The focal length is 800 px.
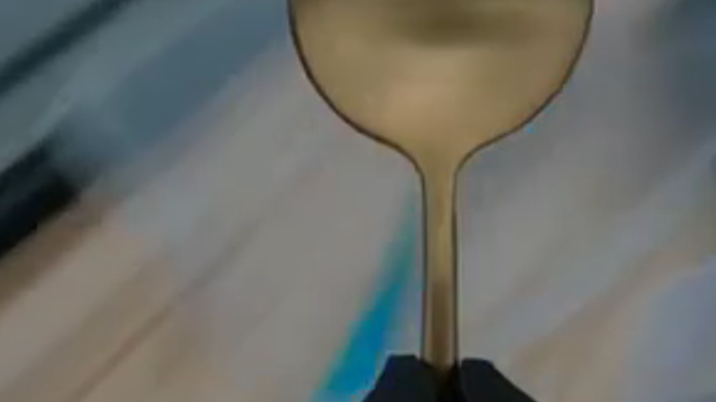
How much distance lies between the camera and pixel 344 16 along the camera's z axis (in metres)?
0.12

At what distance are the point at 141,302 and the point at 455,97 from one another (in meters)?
0.19

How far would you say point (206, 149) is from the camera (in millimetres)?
313

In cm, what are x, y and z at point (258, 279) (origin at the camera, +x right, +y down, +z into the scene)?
(-3.5, 2.8, 28.1)

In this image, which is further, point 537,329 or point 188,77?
point 188,77

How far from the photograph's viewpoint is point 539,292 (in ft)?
0.90

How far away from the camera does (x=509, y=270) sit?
0.916 feet

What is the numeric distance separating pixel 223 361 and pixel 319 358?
32 millimetres

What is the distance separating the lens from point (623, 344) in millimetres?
261

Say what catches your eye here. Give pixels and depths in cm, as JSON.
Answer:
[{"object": "gold spoon", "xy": [438, 3], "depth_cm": 11.5}]

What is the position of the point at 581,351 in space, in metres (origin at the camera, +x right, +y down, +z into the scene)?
(0.074, 0.050, 0.260)

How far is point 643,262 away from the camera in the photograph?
11.02 inches

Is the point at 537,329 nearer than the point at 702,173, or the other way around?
the point at 537,329

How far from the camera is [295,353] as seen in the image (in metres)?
0.26

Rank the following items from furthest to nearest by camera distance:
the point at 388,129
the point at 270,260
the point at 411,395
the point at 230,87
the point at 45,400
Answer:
the point at 230,87 → the point at 270,260 → the point at 45,400 → the point at 388,129 → the point at 411,395

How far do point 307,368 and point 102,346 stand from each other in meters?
0.07

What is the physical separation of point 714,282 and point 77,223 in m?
0.23

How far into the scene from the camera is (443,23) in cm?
11.5
